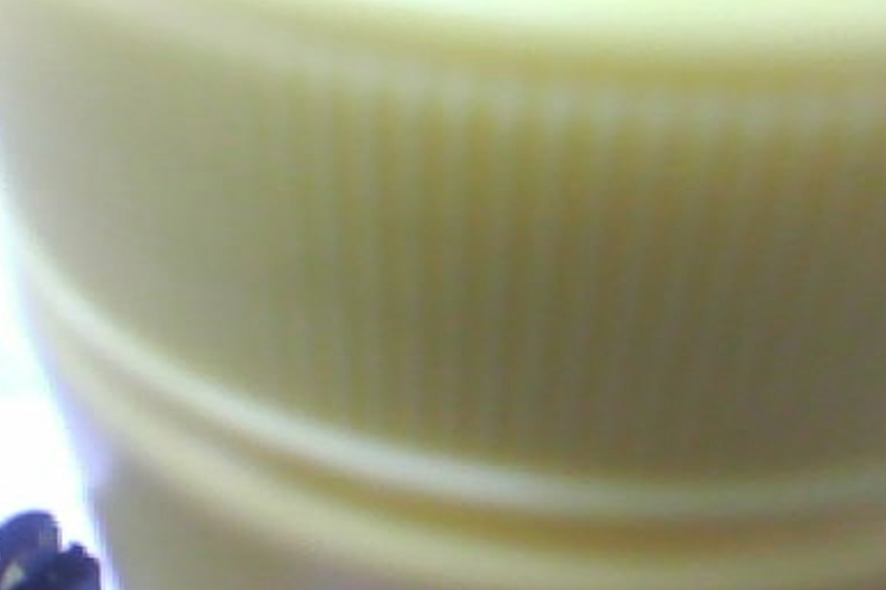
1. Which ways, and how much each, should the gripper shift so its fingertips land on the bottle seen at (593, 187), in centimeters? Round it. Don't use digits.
two centimetres to the right, three centimetres up, four centimetres forward
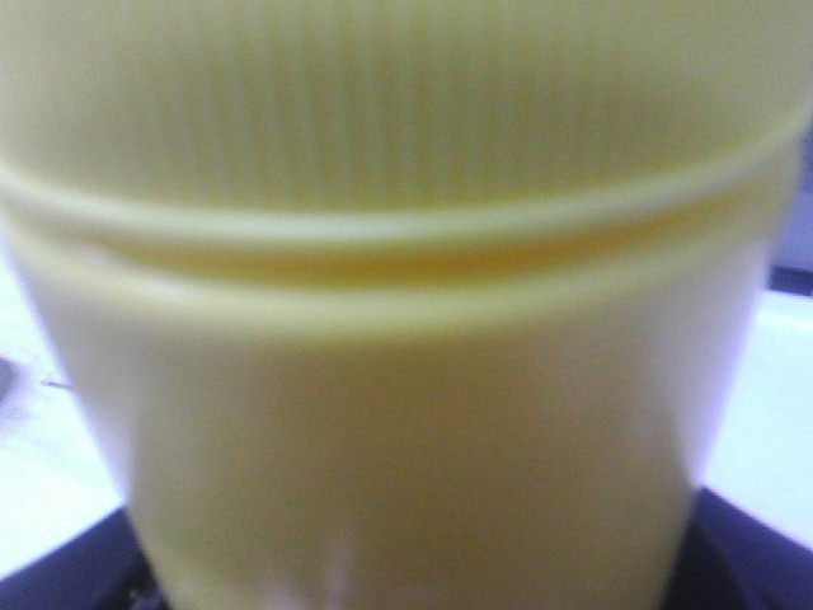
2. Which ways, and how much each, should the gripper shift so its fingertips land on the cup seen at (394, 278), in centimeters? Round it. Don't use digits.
one centimetre to the left, two centimetres up, four centimetres forward
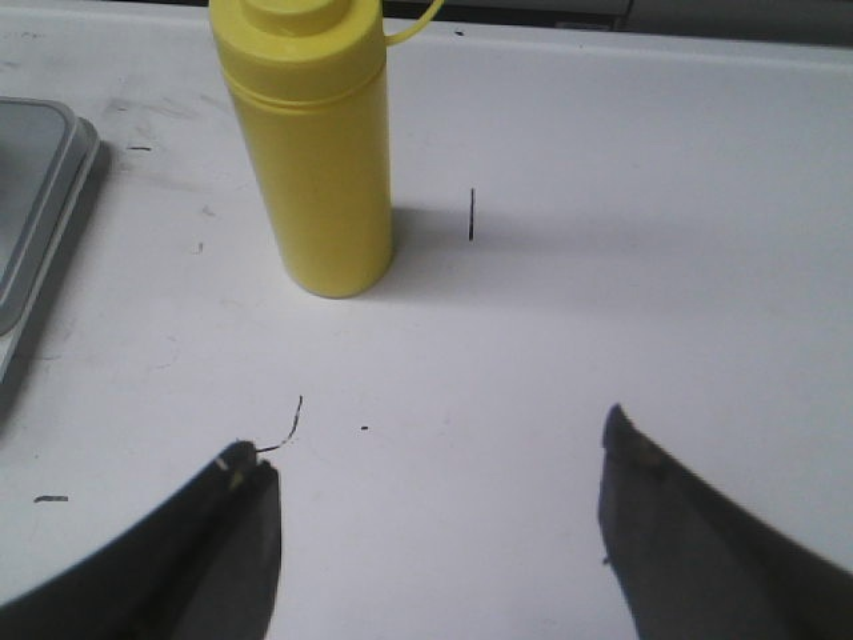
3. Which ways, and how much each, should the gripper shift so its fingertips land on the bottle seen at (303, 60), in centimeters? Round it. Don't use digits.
four centimetres to the left, seven centimetres up, fourteen centimetres forward
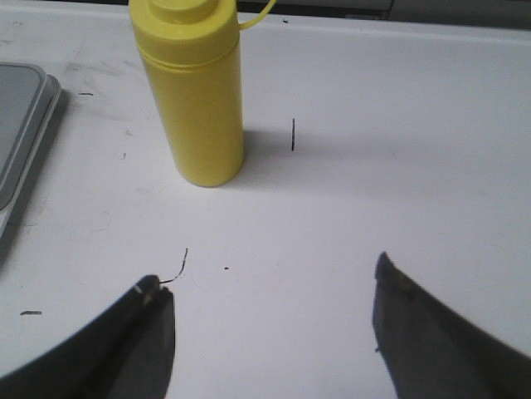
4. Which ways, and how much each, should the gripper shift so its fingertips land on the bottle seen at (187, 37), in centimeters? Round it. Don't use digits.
four centimetres to the left, seven centimetres up, fourteen centimetres forward
